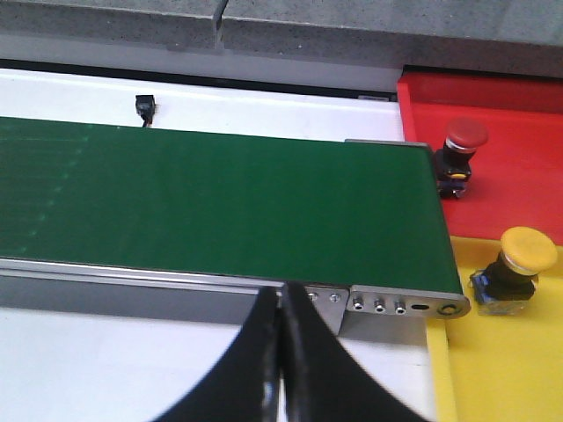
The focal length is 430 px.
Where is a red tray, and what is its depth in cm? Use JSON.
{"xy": [515, 186], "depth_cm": 45.6}
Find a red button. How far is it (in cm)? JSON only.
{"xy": [466, 132], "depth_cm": 39.3}
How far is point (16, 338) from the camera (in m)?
0.335
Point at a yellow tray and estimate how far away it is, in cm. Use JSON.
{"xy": [497, 365], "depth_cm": 32.7}
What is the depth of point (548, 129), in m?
0.520
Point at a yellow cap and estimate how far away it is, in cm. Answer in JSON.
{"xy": [529, 250], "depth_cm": 30.8}
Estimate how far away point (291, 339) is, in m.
0.086
